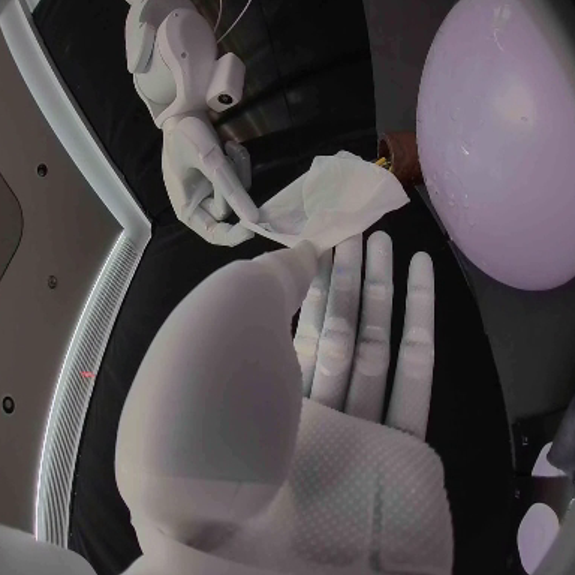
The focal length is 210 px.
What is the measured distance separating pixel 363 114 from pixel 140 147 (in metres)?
1.386

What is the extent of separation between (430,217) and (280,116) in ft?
3.231

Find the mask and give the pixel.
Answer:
(333, 199)

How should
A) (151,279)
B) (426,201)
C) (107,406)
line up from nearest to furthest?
(426,201)
(107,406)
(151,279)

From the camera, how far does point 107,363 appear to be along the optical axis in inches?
35.63

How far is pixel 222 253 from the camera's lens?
95.4 cm

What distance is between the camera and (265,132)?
3.548 ft

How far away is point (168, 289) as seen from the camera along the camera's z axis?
985 millimetres

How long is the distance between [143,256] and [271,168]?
1085 millimetres

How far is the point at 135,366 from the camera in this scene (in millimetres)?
820

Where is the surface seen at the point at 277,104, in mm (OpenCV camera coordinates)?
(-36, -826, 971)

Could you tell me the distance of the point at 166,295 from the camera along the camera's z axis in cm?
96.7

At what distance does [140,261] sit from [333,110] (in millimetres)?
1539

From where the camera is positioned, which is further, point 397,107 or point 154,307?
point 154,307

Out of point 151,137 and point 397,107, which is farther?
point 151,137

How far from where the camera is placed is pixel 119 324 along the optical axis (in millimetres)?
1030

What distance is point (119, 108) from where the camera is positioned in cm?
80.6

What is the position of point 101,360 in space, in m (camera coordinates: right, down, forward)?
(-1.211, 0.370, 0.928)
